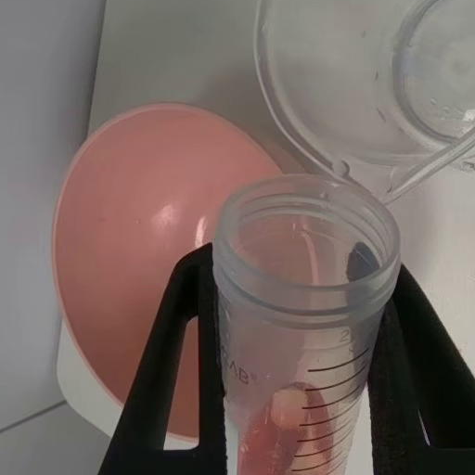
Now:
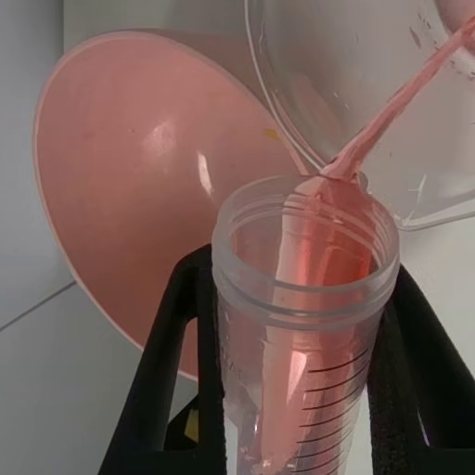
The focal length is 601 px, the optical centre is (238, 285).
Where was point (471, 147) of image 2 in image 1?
[438, 218]
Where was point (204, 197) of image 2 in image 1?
hidden
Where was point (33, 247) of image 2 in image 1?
[27, 358]
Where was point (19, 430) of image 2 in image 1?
out of view
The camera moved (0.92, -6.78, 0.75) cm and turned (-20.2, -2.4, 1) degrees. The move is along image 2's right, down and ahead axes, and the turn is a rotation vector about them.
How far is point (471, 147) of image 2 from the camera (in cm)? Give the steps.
Same point in image 1: (438, 218)
Lens distortion: small
With the camera's turn undone = (438, 218) rotated by (20.2, 2.4, -1) degrees = (488, -23)
Shift in y = -23 - 147 = -170 px
Pixels from centre = -23 - 285 = -308 px
Depth = (focal length · move down - pixels from centre · move ahead) / shift = (601 · (-6.78) - (-308) · 0.75) / (-170) = (-4074.78 - (-231)) / (-170) = -3843.78 / (-170) = 22.6 cm
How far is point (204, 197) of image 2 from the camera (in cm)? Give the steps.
Same point in image 1: hidden, so can't triangulate
Estimated depth ≈ 30.0 cm
